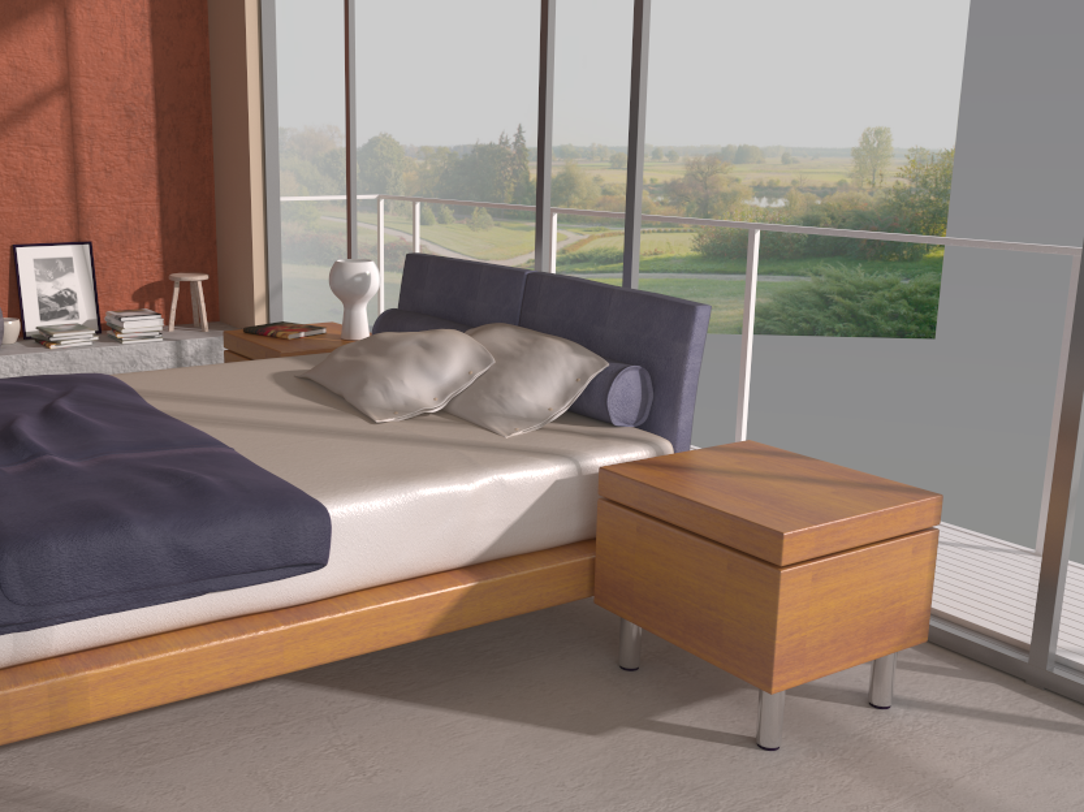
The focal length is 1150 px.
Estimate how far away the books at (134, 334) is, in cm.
681.7
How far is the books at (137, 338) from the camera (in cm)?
684.4
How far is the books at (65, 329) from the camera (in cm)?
664.9
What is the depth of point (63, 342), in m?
6.657
